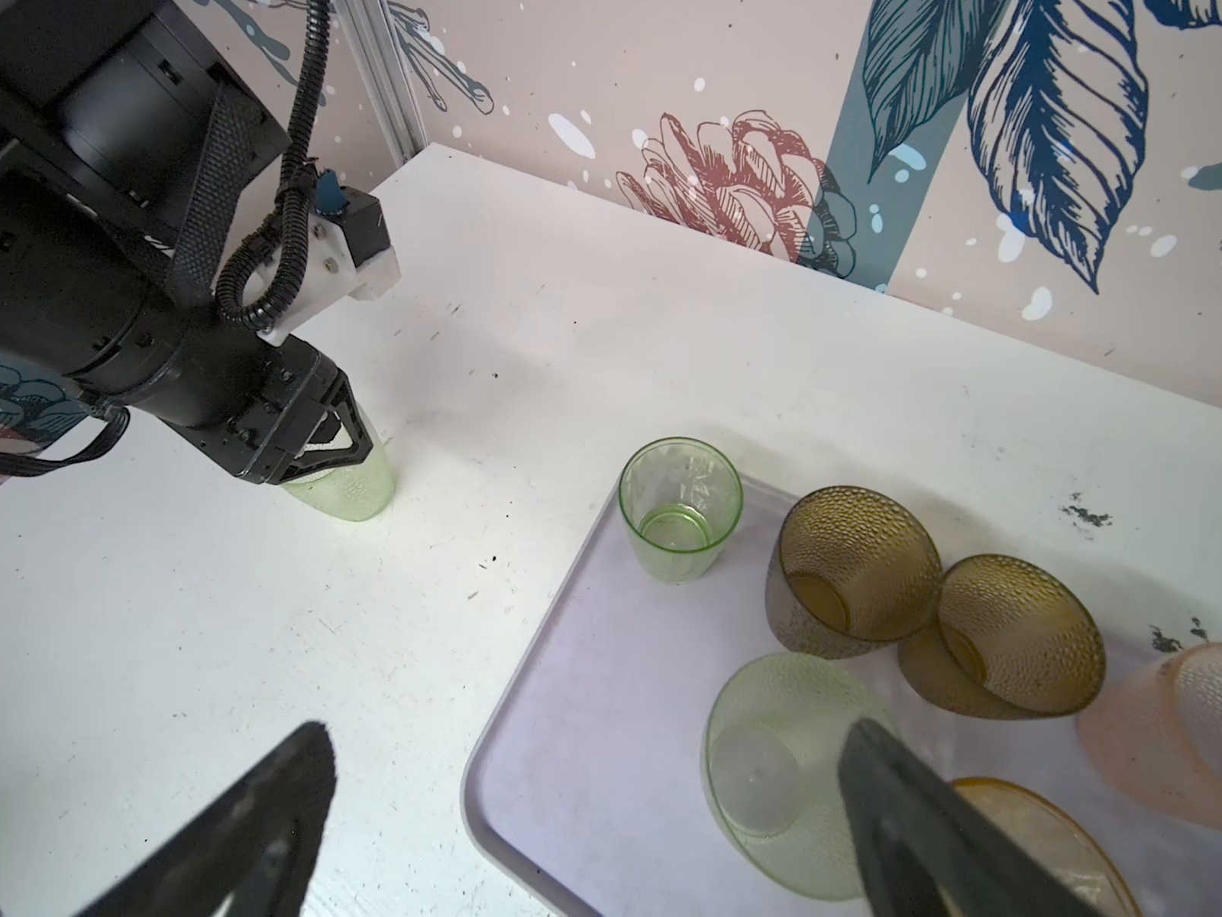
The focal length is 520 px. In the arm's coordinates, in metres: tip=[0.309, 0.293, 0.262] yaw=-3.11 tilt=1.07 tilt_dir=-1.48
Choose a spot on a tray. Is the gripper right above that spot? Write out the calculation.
Tray: pixel (588, 816)
Where the gripper would land: (629, 801)
Error right in the picture ~ -0.024 m
Error up in the picture ~ -0.006 m
Picture right, in the arm's axes = (cos(yaw), sin(yaw)) = (cos(-3.11), sin(-3.11)) = (-1.000, -0.032)
Picture up, in the arm's axes = (-sin(yaw), cos(yaw)) = (0.032, -1.000)
Move = error right * picture right + error up * picture up = -0.024 * (-1.000, -0.032) + (-0.006) * (0.032, -1.000) = (0.024, 0.007) m
Target = tip + move = (0.309, 0.293) + (0.024, 0.007) = (0.333, 0.300) m
Length of the move = sqrt(0.024**2 + 0.007**2) = 0.025 m
Lined up (within 0.02 m)? 0.025 >= 0.02, so no
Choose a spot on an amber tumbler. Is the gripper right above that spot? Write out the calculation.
Amber tumbler: pixel (1006, 657)
Where the gripper would land: (629, 801)
Error right in the picture ~ 0.222 m
Error up in the picture ~ 0.062 m
Picture right, in the arm's axes = (cos(yaw), sin(yaw)) = (cos(-3.11), sin(-3.11)) = (-1.000, -0.032)
Picture up, in the arm's axes = (-sin(yaw), cos(yaw)) = (0.032, -1.000)
Move = error right * picture right + error up * picture up = 0.222 * (-1.000, -0.032) + 0.062 * (0.032, -1.000) = (-0.220, -0.069) m
Target = tip + move = (0.309, 0.293) + (-0.220, -0.069) = (0.089, 0.224) m
Length of the move = sqrt((-0.220)**2 + (-0.069)**2) = 0.231 m
Lined up (within 0.02 m)? 0.231 >= 0.02, so no
